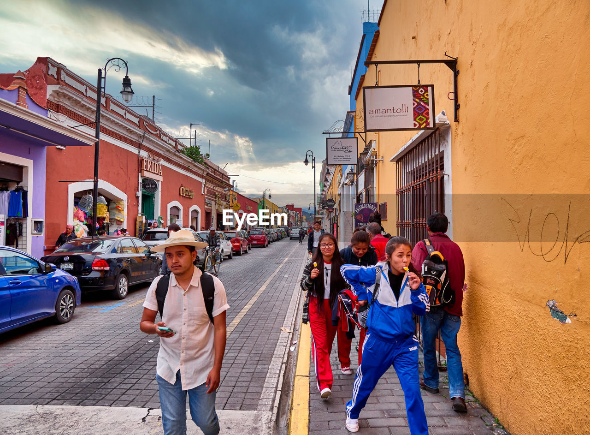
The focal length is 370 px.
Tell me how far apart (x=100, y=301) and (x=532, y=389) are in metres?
9.10

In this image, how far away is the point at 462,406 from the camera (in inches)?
136

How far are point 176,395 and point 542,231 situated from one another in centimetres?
286

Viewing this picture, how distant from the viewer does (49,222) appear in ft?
45.3

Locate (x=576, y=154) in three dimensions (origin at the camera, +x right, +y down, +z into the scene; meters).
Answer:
(1.83, -0.41, 2.39)

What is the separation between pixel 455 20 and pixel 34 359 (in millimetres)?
7085

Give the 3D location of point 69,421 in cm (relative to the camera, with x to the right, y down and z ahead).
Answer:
(-204, 184, 334)

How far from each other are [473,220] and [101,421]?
4151 mm

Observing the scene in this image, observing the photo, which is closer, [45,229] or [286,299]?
[286,299]

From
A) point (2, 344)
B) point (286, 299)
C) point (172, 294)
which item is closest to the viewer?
point (172, 294)

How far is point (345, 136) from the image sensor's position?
845 inches

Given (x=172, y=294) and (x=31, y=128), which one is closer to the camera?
(x=172, y=294)

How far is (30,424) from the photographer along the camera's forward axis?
328cm

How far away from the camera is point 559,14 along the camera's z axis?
8.40 feet

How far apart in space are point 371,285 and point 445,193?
237cm

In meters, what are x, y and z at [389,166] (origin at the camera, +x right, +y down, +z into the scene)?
(2.30, -1.25, 9.00)

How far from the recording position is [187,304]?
248 cm

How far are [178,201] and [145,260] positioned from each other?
17.0m

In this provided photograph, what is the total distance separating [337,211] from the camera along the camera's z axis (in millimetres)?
31938

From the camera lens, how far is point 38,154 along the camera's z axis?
43.4 feet

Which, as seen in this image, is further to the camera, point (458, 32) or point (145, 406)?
point (458, 32)

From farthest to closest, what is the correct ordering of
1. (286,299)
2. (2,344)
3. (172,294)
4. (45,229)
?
(45,229) → (286,299) → (2,344) → (172,294)

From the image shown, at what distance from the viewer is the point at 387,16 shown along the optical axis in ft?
29.7
